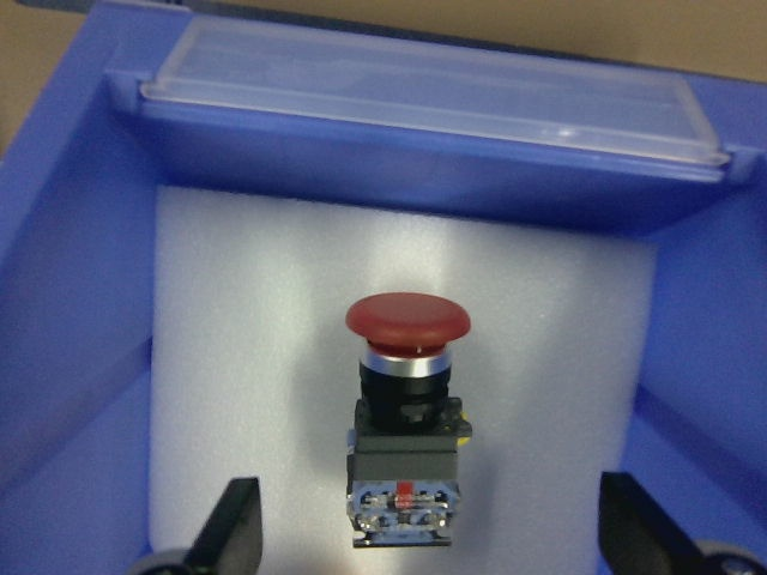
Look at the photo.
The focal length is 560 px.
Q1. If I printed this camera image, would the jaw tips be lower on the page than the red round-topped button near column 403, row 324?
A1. yes

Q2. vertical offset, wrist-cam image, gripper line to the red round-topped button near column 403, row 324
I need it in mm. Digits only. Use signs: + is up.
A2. +46

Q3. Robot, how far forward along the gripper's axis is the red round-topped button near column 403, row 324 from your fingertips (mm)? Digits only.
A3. 9

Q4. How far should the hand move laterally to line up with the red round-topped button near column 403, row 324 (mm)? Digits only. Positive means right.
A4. -7

